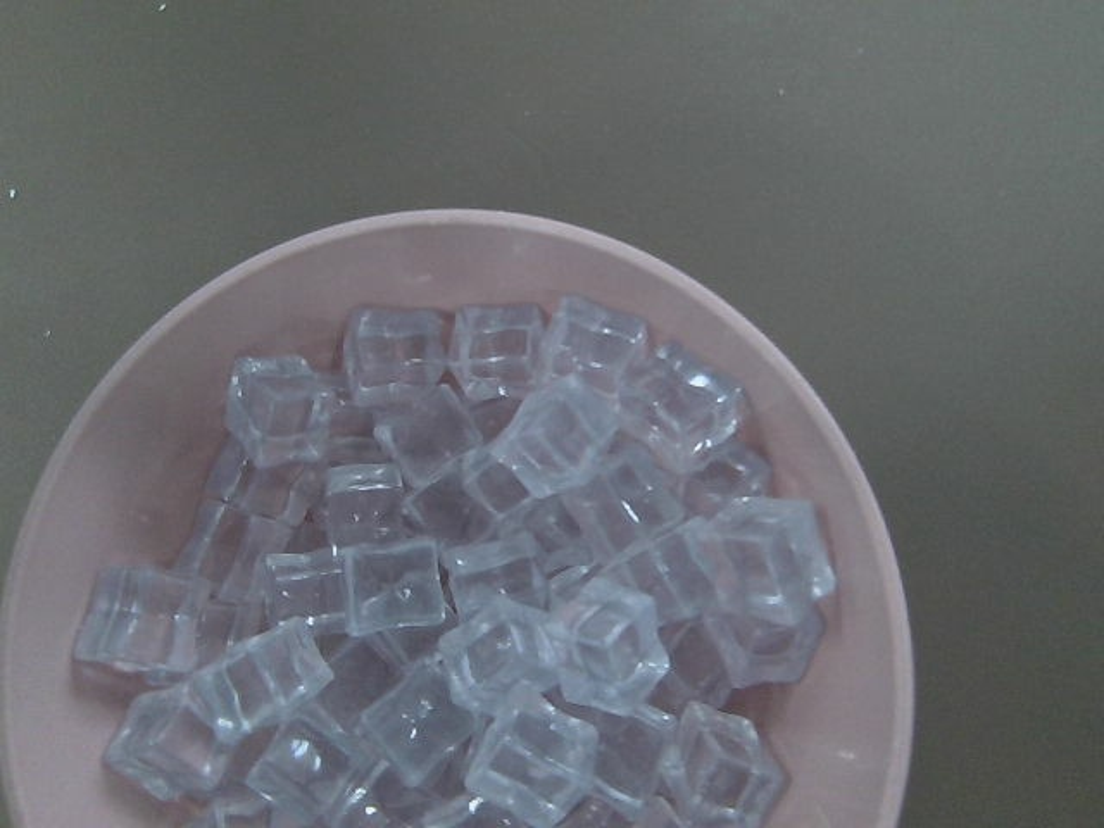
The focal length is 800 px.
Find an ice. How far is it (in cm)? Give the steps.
Location: (495, 337)
Edge pixels: (495, 306), (495, 395)
Span in pixels = 395 − 306 = 89 px
Physical span ≈ 2.4 cm
Depth = focal length × physical span ÷ span in pixels = 800 × 2.4 ÷ 89 = 21.6 cm
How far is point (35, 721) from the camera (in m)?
0.197
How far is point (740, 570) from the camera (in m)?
0.189
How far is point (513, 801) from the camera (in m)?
0.185
